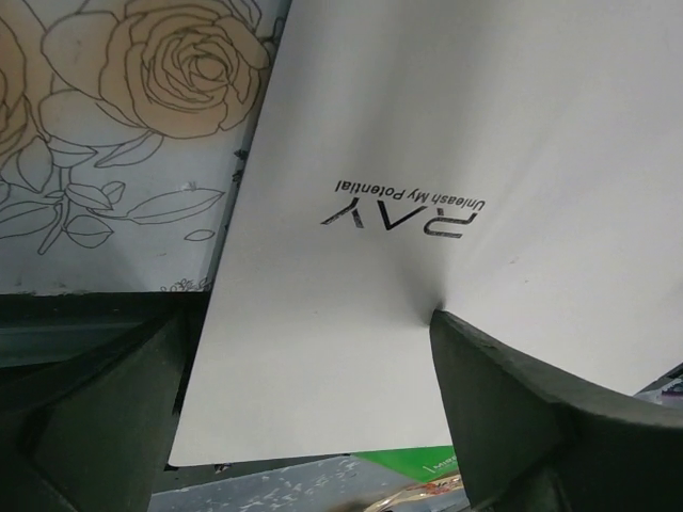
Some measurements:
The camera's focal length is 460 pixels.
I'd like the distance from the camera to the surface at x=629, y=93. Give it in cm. Close to 10.4 cm.
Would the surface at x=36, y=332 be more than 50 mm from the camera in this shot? Yes.
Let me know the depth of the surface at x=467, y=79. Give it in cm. Roughly 9.1 cm from the viewpoint.
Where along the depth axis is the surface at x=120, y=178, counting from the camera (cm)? I'd say 8.8 cm.
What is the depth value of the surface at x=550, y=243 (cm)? Around 13.7 cm.
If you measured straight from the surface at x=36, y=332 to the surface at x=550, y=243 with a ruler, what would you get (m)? The distance is about 0.150 m.
